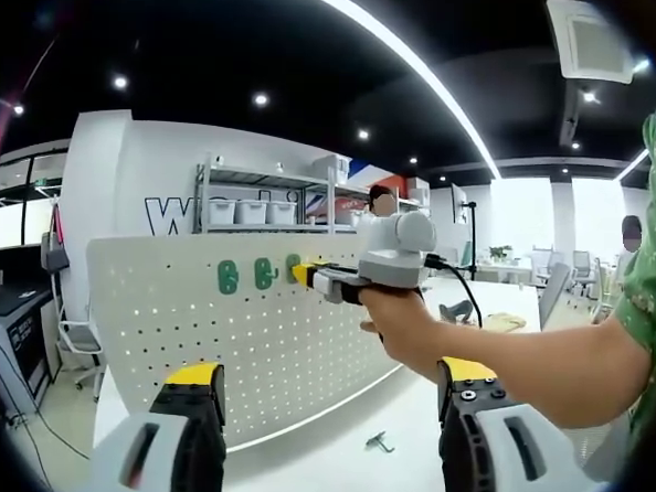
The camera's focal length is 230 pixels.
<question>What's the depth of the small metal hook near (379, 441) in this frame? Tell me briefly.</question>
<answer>It's roughly 0.30 m from the lens.</answer>
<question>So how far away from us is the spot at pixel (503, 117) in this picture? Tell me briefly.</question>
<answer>Looks like 2.38 m.</answer>
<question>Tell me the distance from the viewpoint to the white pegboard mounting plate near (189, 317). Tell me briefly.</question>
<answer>Approximately 0.25 m.</answer>
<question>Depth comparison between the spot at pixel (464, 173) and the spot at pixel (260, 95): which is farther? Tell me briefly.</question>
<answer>Probably the spot at pixel (464, 173).</answer>
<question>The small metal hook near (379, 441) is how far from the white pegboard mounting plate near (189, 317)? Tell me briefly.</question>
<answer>About 0.38 m.</answer>
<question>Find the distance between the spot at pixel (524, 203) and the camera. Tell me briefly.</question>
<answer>Looks like 4.15 m.</answer>
